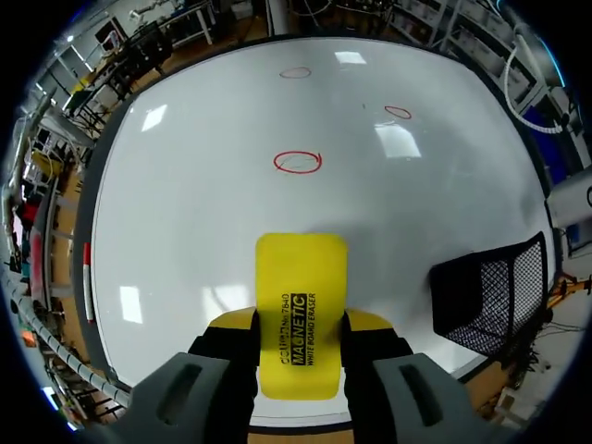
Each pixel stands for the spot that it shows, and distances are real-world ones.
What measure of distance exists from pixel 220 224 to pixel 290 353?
5.11 inches

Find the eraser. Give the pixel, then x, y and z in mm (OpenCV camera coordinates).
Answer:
(301, 310), at (0, 42, 92)

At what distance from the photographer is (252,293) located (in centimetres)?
15.7

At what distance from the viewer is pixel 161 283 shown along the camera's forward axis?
0.163 meters

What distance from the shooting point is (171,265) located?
6.54 inches

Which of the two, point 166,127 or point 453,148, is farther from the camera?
point 166,127

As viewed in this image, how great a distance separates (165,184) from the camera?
0.618 feet

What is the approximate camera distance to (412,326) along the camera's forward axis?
140 millimetres

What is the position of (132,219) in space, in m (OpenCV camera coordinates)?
(-0.217, -0.009, 0.182)

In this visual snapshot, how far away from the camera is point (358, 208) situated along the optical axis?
0.552 feet

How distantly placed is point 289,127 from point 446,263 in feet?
0.700

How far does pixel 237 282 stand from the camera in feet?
0.524

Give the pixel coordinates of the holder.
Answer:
[495,291]

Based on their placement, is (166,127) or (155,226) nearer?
(155,226)

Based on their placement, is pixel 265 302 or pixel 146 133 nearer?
pixel 265 302

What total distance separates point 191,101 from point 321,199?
0.258m

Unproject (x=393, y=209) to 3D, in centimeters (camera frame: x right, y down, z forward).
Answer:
(8.6, -1.6, 16.6)

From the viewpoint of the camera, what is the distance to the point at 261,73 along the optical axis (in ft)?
0.732

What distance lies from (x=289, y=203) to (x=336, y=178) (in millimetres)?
49
